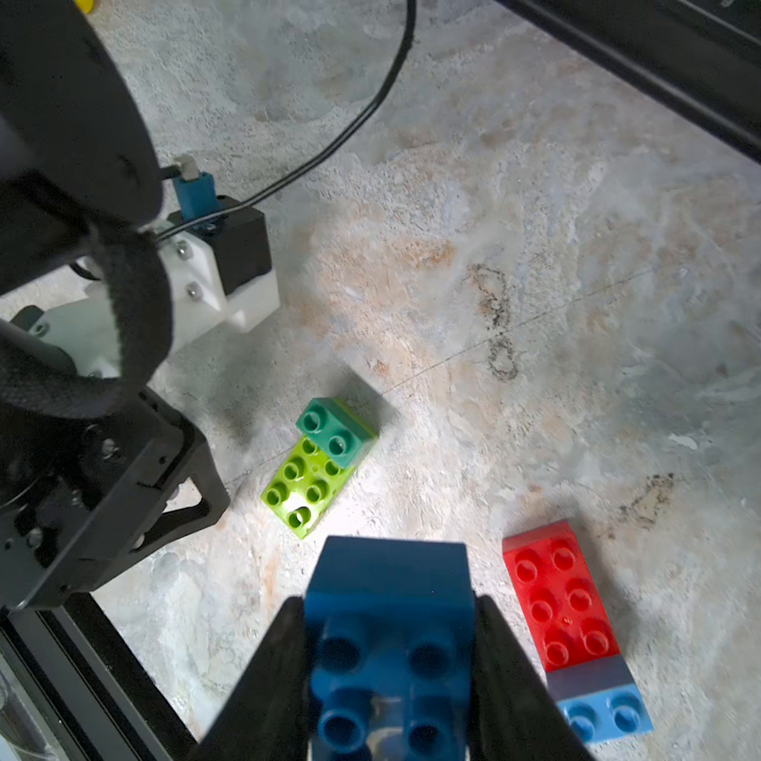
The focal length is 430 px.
The scene depth at the tiny light-blue brick seen at (604, 715) is 16 cm.
Judging by eye, the dark-blue brick seen at (389, 587) is 9 cm from the camera.
The end effector points straight at the tiny light-blue brick seen at (604, 715) after shifting 8 cm right and 9 cm down.
The left/right gap between the gripper fingers and the tiny dark-green brick seen at (337, 431) measures 2 cm left.
Straight-line range from the fingertips to the long lime-green brick seen at (304, 483): 13 cm.
The gap between the jaw tips and the red brick seen at (562, 603) is about 12 cm.
The axial distance from the jaws to the tiny dark-green brick seen at (337, 431) is 11 cm.
